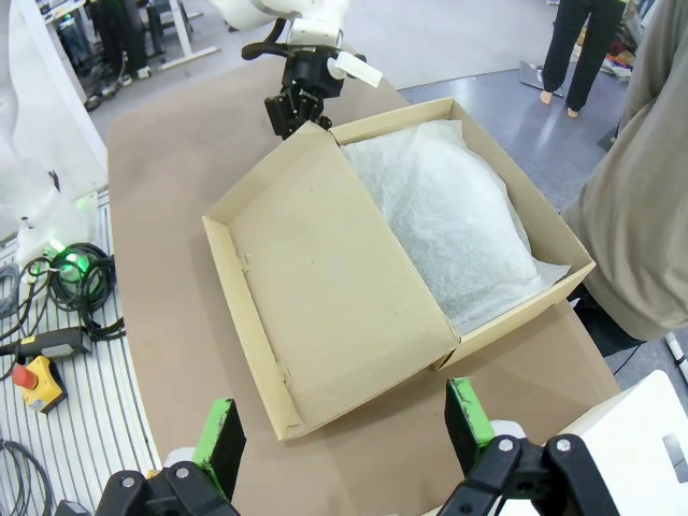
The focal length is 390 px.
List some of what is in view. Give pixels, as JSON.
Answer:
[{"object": "open box", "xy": [323, 290]}]

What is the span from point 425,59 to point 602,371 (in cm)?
210.2

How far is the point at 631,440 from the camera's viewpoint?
281 millimetres

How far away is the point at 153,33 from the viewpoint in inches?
85.39

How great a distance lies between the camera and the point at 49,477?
1.481 ft

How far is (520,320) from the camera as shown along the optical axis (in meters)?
0.41

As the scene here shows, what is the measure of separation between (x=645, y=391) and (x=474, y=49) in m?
2.28

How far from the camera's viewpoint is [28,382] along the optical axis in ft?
1.53

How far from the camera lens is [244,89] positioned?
2.463 feet

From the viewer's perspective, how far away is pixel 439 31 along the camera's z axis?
2.13 meters

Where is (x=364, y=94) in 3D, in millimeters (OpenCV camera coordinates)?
(51, -330, 686)

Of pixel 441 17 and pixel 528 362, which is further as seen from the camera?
pixel 441 17

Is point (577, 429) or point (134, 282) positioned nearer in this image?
point (577, 429)

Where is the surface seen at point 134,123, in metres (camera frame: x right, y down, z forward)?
(-0.469, -0.339, 0.780)

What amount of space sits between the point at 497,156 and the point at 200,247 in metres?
0.44

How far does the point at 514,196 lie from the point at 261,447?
17.21 inches

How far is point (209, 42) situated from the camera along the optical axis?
7.582 feet

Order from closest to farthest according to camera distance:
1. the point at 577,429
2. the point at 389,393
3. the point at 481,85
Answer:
the point at 577,429, the point at 389,393, the point at 481,85
